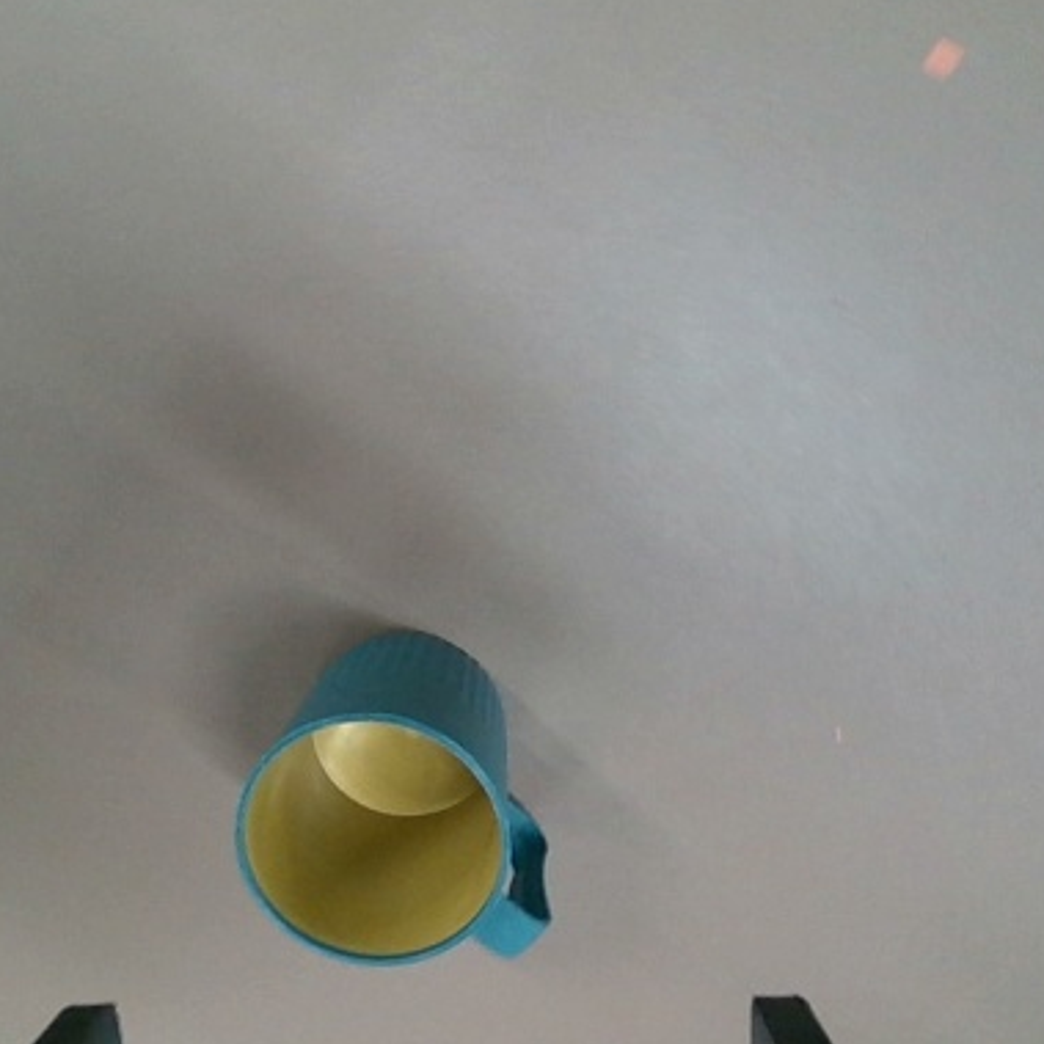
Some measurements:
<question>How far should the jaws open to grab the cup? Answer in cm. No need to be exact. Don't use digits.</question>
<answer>Eight centimetres</answer>
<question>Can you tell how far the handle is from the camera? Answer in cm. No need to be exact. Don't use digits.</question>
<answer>Thirty-three centimetres</answer>
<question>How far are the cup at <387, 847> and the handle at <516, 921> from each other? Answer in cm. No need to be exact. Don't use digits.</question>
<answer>Seven centimetres</answer>
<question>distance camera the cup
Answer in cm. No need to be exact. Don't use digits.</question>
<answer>Thirty-eight centimetres</answer>
